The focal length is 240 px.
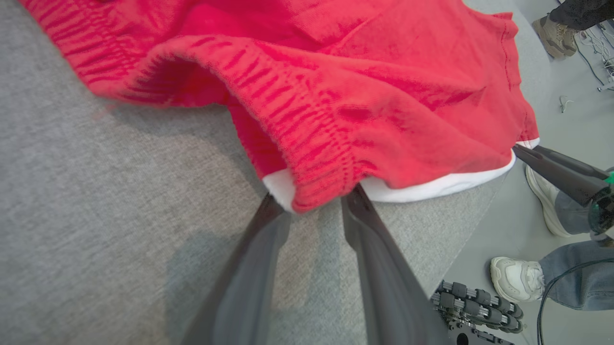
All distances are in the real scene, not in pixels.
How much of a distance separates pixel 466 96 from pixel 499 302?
34.9 cm

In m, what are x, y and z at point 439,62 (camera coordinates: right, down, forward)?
(0.085, -0.066, 0.145)

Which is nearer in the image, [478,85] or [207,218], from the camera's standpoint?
[207,218]

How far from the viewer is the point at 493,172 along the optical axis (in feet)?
0.562

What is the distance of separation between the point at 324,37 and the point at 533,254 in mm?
943

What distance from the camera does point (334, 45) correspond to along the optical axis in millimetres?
112

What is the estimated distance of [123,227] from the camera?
78 millimetres

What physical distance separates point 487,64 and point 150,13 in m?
0.226

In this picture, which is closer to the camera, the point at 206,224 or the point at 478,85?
the point at 206,224

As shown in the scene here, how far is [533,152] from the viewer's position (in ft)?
0.709

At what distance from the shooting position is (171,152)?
0.090 metres

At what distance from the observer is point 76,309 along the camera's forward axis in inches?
2.70

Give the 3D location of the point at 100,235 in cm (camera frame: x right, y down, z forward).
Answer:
(-6.9, 2.3, 7.5)

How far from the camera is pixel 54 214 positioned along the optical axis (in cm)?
7.2

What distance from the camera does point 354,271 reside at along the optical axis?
0.114 m

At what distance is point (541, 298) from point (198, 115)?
868 millimetres

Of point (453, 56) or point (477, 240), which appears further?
point (477, 240)
